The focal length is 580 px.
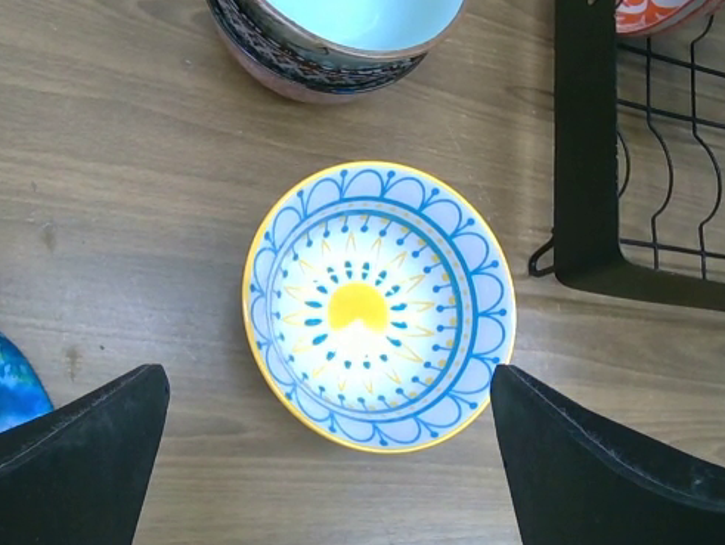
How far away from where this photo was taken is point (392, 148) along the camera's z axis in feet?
1.09

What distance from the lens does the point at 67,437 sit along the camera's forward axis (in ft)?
0.32

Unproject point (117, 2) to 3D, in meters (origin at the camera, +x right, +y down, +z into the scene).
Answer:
(-0.127, -0.139, 0.302)

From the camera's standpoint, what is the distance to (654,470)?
0.259ft

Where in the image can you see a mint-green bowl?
[337,5]

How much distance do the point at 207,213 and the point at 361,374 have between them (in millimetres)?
112

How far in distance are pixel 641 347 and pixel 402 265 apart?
0.571 feet

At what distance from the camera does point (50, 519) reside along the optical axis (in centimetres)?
9.0

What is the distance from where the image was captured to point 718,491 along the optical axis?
0.07m

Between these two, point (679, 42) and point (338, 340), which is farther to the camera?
point (679, 42)

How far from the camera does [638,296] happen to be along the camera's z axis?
32.0 cm

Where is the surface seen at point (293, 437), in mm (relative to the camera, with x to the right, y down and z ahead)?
(-35, 82, 283)

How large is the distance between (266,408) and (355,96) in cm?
15.6

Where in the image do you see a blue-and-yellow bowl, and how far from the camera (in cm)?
(380, 302), 28.6 cm

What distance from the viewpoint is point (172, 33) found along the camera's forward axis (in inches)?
12.12

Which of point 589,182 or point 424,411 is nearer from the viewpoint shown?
point 424,411

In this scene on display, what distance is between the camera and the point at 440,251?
0.28 m

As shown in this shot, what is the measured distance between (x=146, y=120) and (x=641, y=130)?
0.31m
